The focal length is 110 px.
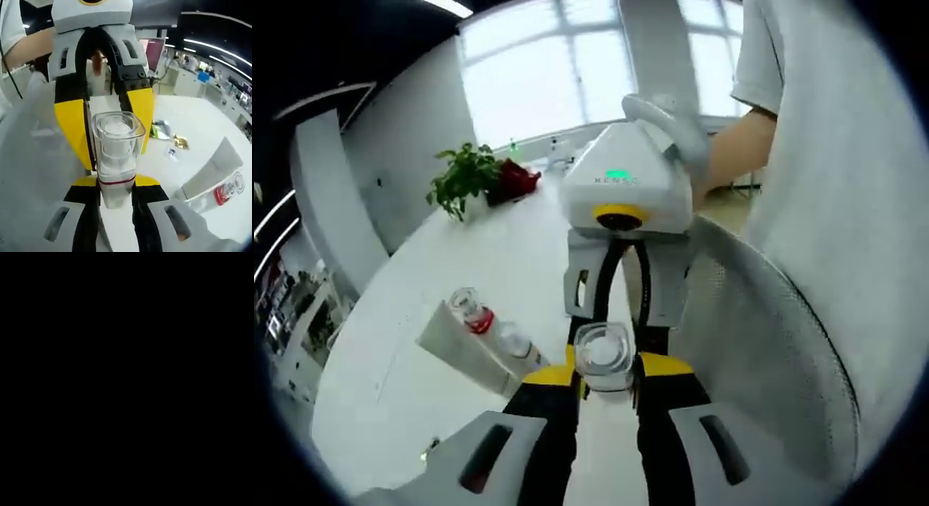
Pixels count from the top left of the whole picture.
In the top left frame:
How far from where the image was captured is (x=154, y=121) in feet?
1.52

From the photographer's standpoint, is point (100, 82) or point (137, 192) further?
point (100, 82)

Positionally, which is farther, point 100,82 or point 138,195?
point 100,82

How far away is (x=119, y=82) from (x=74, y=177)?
257 millimetres

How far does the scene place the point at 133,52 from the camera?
0.08 m

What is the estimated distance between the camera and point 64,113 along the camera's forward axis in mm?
63

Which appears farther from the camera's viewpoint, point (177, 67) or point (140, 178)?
point (177, 67)

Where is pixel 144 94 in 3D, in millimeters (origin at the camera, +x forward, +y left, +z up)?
(78, -14, 23)

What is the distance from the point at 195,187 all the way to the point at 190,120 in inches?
17.10

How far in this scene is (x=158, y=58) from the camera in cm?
53.6

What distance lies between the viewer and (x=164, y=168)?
29.4 centimetres

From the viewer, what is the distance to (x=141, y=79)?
0.261ft

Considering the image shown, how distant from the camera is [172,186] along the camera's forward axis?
24.9cm

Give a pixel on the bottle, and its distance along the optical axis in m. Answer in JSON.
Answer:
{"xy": [115, 157], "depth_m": 0.062}

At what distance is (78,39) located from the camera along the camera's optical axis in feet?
0.24

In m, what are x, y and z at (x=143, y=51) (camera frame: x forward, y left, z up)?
(0.085, -0.017, 0.068)

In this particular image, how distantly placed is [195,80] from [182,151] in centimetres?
249.4

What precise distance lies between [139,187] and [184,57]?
216.67 inches
